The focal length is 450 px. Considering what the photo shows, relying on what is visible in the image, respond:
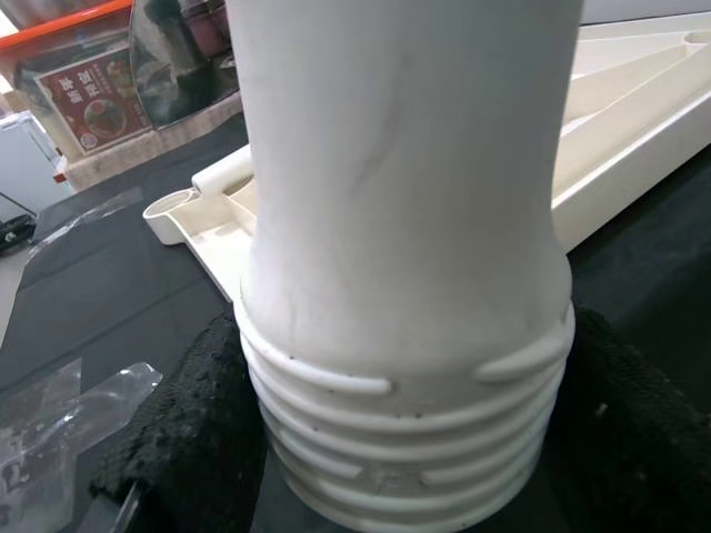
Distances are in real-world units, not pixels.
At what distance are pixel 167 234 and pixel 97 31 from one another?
32.61 inches

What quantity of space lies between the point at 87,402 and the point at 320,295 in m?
0.308

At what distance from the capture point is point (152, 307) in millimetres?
375

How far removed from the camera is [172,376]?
65 millimetres

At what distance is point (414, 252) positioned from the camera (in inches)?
2.23

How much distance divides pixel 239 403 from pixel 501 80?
0.056 metres

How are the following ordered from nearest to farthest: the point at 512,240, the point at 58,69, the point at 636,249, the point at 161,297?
the point at 512,240
the point at 636,249
the point at 161,297
the point at 58,69

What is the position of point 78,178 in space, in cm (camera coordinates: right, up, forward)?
(-66.2, 21.3, 105.5)

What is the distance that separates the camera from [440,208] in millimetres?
57

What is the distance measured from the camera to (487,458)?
6.1cm

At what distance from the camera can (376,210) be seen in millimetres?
57

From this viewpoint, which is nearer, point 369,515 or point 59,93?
point 369,515

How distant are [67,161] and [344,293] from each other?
4.202 ft

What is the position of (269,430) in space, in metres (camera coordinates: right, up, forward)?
(-0.014, -0.025, 0.071)

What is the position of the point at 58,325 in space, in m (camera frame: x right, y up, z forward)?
(-0.273, -0.052, 0.407)

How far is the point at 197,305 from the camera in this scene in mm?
350

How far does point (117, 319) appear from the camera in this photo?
378mm

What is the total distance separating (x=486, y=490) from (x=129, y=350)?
0.329m

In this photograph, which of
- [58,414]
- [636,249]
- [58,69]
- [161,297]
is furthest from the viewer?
[58,69]

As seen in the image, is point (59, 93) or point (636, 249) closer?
point (636, 249)

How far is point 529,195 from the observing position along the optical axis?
61 mm

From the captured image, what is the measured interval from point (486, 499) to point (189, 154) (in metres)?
0.790

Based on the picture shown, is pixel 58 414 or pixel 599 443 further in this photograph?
pixel 58 414
